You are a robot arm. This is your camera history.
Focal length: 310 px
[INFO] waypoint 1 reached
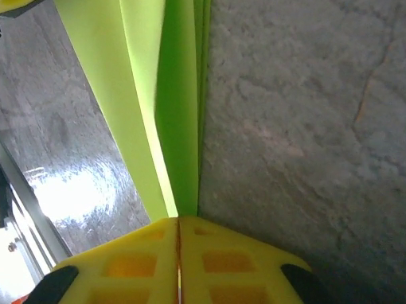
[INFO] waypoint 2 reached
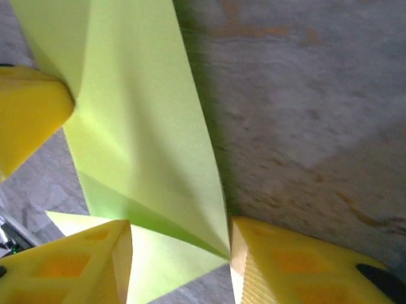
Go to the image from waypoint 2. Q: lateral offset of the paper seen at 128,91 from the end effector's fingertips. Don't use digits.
Left by sixteen millimetres
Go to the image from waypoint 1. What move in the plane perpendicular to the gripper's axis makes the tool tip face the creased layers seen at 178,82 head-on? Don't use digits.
Left by one millimetre, then up by forty-three millimetres
